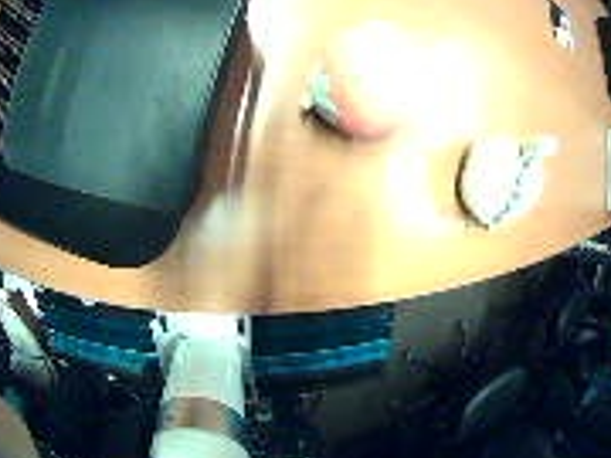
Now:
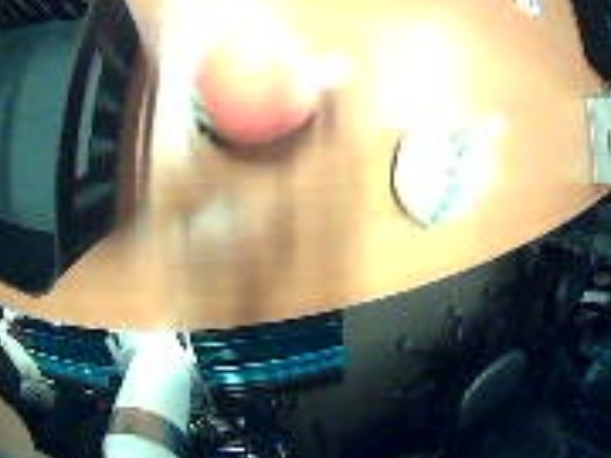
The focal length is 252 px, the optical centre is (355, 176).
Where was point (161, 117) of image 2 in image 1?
[265, 95]
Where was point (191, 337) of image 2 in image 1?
[252, 322]
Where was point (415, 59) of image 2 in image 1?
[480, 79]
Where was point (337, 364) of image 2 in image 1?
[380, 358]
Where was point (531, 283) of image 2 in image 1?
[534, 306]
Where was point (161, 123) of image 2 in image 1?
[265, 102]
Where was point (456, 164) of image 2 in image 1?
[521, 172]
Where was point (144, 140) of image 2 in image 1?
[245, 116]
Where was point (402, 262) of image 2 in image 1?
[456, 259]
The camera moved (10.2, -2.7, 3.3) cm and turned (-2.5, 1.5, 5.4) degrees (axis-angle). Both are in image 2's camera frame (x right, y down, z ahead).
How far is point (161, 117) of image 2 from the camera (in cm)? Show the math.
In image 1: (265, 95)
Lens distortion: too large to triangulate
Depth by eye ≈ 24.0 cm
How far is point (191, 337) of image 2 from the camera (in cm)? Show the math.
In image 1: (252, 322)
Lens distortion: too large to triangulate
Depth by eye ≈ 27.8 cm
